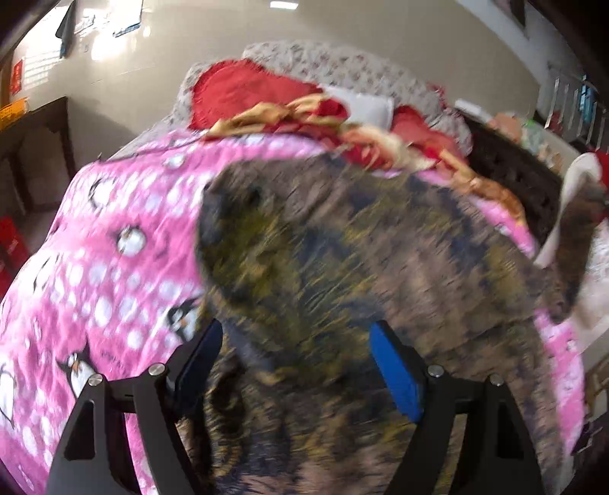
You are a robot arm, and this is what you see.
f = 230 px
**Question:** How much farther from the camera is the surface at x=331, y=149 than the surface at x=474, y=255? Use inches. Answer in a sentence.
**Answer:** Taking the surface at x=474, y=255 as the reference, the surface at x=331, y=149 is farther away by 4.0 inches.

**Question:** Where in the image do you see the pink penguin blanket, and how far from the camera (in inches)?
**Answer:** x=114, y=266, 6.3 inches

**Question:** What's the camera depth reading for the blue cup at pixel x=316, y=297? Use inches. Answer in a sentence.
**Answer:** I can't find the blue cup in this picture.

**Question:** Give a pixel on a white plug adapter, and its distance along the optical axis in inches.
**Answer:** The camera can't see the white plug adapter from here.

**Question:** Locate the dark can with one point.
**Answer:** This image doesn't seem to have a dark can in it.

